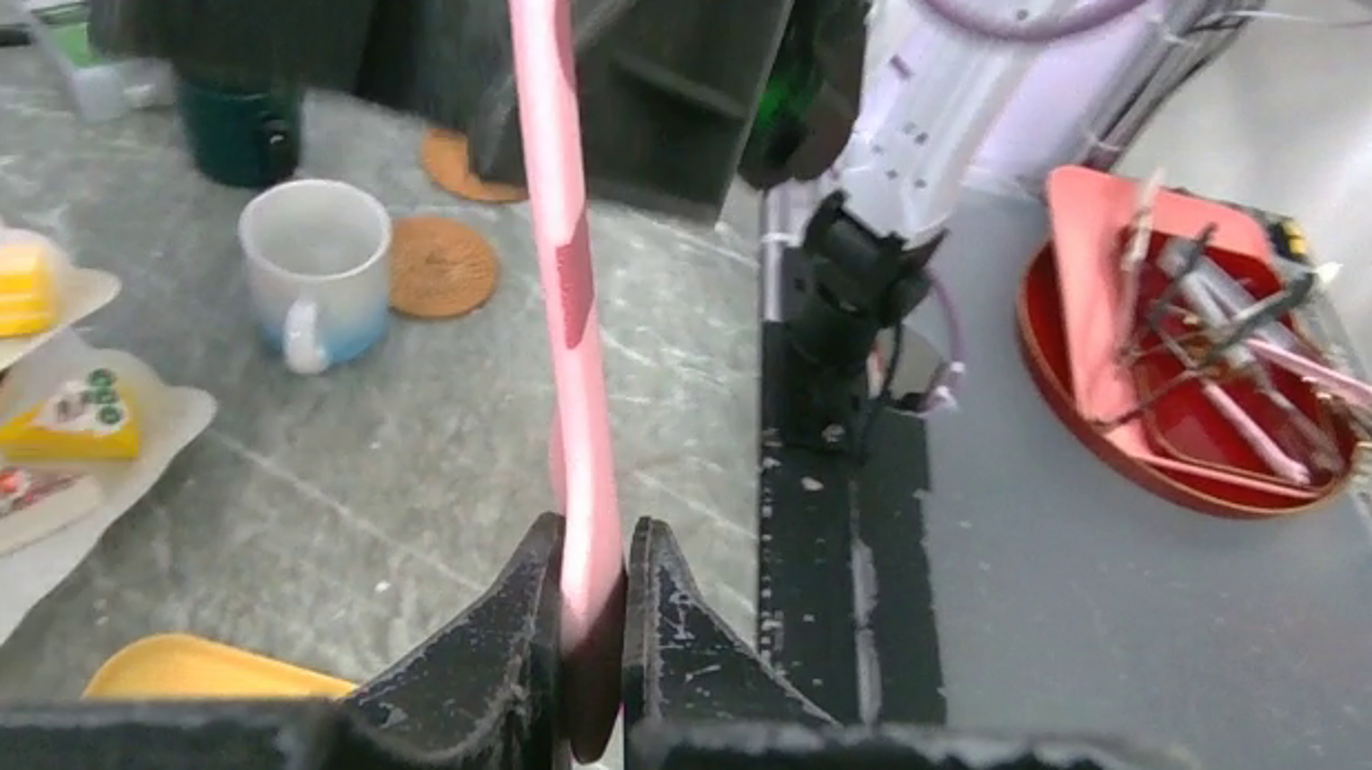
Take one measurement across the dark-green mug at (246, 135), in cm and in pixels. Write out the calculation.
Physical span: about 8.1 cm
Opposite edges: (184, 128), (301, 142)
Span in the image = sqrt((301 - 184)^2 + (142 - 128)^2) = 118 px
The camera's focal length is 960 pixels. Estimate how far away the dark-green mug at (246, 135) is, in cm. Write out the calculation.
Distance from the camera = focal length * physical span / span in the image = 960 * 8.1 / 118 = 65.9 cm
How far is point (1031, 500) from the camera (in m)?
0.69
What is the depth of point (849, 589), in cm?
61.4
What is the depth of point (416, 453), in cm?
61.0
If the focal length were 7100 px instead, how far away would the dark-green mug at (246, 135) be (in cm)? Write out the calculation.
Distance from the camera = focal length * physical span / span in the image = 7100 * 8.1 / 118 = 487.4 cm
